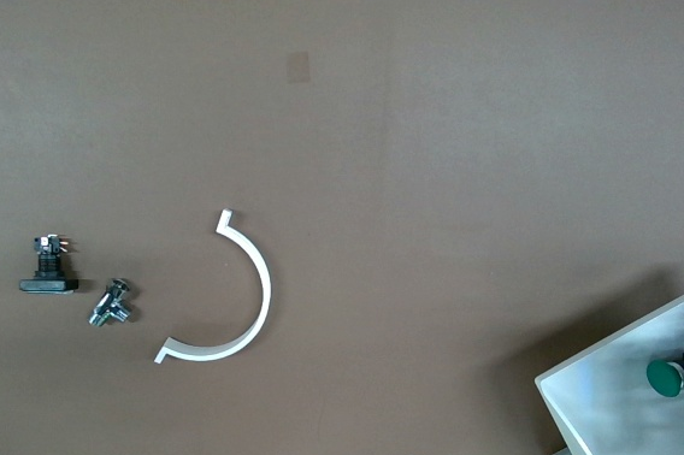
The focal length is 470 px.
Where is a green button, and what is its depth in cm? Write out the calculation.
Position in the image: (664, 374)
Edge pixels: (664, 361), (664, 395)
Apparent size = 395 - 361 = 34 px
Actual size ≈ 3.6 cm
Depth = focal length × actual size / apparent size = 470 × 3.6 / 34 = 49.8 cm
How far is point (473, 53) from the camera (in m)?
0.484
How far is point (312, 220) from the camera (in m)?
0.523
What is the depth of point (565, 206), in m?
0.526
